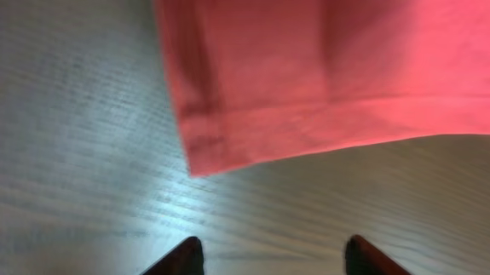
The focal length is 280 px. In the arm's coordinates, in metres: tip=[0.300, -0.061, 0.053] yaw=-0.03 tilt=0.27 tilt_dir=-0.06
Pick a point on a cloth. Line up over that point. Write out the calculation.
Cloth: at (305, 76)
Spot straight below the gripper: (241, 162)
Offset right in the image ≈ 0.034 m
Offset up in the image ≈ 0.045 m
Image right, in the arm's axes = (cos(yaw), sin(yaw)) = (cos(-0.03), sin(-0.03)) = (1.000, -0.030)
Image up, in the arm's axes = (-sin(yaw), cos(yaw)) = (0.030, 1.000)
Move = offset right × image right + offset up × image up = 0.034 × (1.000, -0.030) + 0.045 × (0.030, 1.000) = (0.035, 0.044) m
New position = tip + move = (0.300, -0.061) + (0.035, 0.044) = (0.335, -0.017) m
Distance to move = √(0.035² + 0.044²) = 0.056 m
Lined up to begin with (within 0.02 m)? 0.056 ≥ 0.02, so no
